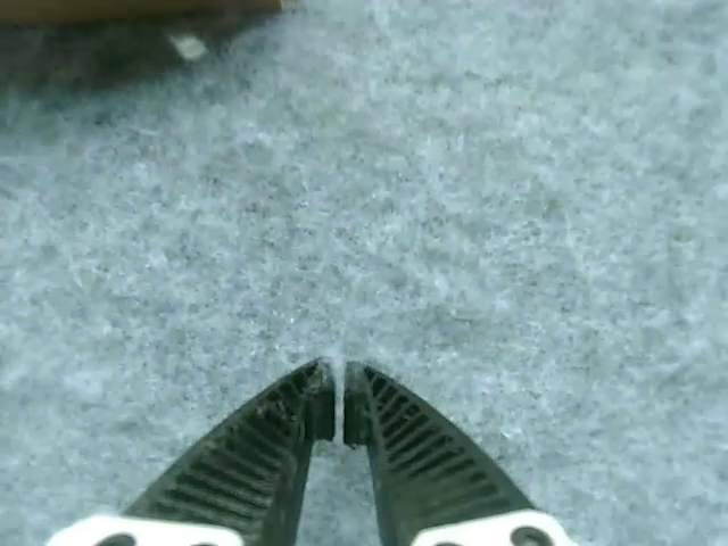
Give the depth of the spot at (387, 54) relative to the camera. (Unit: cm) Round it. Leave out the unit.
15

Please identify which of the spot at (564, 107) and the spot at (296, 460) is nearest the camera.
spot at (296, 460)

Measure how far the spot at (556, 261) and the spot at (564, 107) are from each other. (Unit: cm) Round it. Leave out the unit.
4

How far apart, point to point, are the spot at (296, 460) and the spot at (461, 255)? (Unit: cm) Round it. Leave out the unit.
7

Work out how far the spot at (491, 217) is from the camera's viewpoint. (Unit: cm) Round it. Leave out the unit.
14

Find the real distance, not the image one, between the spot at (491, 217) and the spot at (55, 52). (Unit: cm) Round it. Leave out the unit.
14

